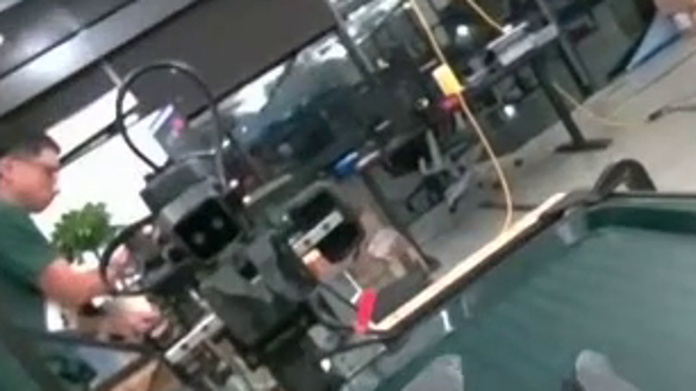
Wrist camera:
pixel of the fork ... not found
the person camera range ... 223 cm
